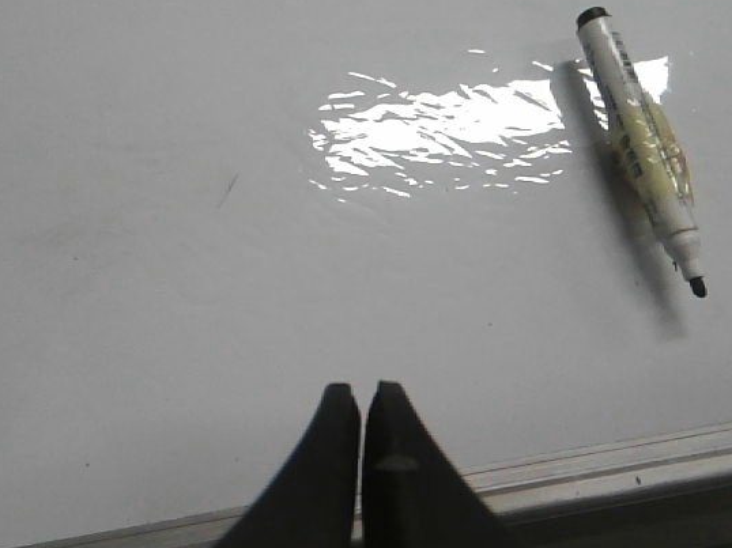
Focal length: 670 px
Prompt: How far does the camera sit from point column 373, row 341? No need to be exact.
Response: about 25 cm

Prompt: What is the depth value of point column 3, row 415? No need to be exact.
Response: about 24 cm

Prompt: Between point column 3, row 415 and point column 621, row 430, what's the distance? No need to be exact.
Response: about 22 cm

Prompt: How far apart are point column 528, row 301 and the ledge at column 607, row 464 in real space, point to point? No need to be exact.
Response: about 6 cm

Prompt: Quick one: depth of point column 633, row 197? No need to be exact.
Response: about 28 cm

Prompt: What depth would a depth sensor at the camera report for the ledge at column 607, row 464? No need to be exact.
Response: about 24 cm

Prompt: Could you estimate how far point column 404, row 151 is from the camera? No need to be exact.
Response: about 28 cm

